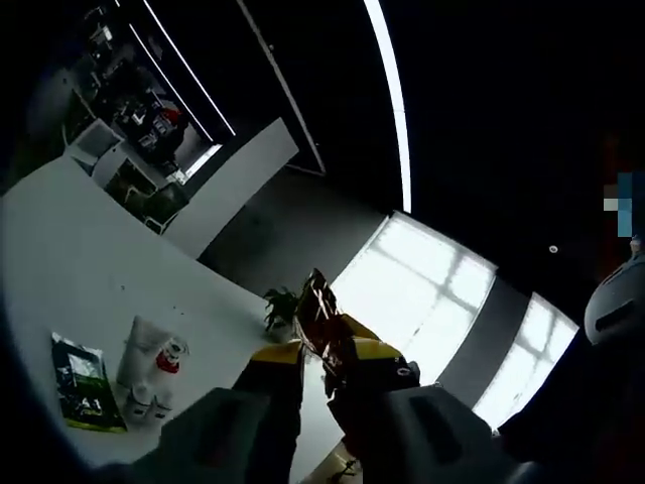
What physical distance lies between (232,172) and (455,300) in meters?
3.34

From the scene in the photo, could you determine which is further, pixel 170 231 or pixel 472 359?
pixel 170 231

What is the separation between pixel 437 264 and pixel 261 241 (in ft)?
8.70

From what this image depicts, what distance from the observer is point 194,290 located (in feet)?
2.51

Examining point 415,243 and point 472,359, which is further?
point 415,243

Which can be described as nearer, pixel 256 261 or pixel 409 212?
pixel 409 212

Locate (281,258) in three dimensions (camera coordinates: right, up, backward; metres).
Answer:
(-0.664, -0.246, -3.104)

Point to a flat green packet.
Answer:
[86, 383]

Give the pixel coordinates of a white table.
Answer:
[70,253]

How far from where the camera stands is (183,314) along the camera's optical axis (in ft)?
1.82

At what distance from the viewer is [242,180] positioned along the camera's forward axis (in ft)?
9.20

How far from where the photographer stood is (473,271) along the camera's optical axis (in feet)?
7.31

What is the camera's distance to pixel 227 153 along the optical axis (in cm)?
262.4

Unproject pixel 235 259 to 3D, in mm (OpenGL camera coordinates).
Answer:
(-1511, -292, -3298)

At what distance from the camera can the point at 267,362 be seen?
84 millimetres

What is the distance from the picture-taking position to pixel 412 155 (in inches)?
73.55

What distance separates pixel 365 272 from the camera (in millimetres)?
2728

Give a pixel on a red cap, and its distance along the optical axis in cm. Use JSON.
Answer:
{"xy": [169, 366], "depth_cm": 20.8}

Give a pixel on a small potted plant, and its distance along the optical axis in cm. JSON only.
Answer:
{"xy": [280, 307], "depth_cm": 105.5}

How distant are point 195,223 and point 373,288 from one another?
2.56 m

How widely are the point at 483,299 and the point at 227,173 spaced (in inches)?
145.84
